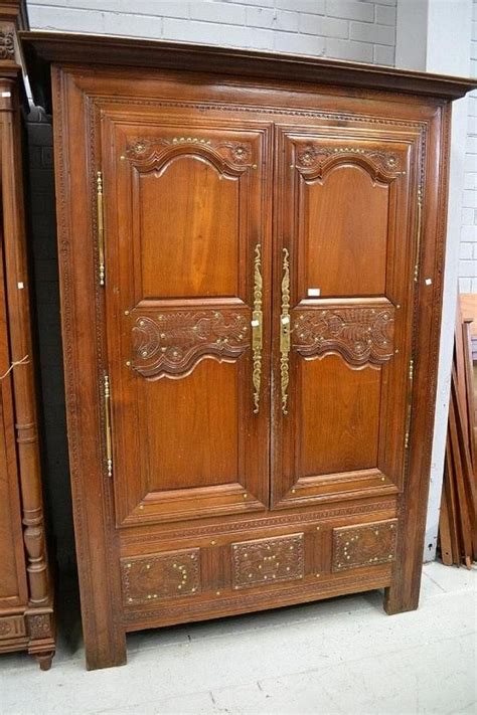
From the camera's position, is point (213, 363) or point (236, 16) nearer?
point (213, 363)

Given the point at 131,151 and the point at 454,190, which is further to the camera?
the point at 454,190

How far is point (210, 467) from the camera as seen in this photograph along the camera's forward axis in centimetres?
176

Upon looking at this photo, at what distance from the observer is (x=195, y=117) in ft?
5.17

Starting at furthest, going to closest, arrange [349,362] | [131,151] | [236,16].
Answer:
[236,16], [349,362], [131,151]

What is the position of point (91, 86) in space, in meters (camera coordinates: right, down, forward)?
(-0.43, -0.79, 1.50)

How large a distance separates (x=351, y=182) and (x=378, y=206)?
0.13m

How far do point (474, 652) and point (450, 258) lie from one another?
1529mm

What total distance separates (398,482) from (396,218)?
97 cm

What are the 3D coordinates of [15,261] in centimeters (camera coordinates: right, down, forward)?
(-68, -29, 156)

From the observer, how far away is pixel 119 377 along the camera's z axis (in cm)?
164

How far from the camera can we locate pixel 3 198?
5.05ft

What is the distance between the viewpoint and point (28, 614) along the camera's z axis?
5.61ft

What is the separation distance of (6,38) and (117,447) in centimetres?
124

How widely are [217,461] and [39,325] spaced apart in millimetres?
995

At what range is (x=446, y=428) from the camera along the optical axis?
2.34 metres

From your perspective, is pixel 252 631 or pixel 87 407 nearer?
pixel 87 407

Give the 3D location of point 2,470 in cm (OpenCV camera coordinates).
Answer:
(-76, 36, 166)

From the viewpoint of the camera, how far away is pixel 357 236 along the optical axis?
177 centimetres

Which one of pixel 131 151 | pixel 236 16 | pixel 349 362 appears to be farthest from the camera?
pixel 236 16

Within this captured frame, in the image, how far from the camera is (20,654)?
6.04 feet

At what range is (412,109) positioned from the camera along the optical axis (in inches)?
69.9

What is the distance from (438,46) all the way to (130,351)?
1.79 meters
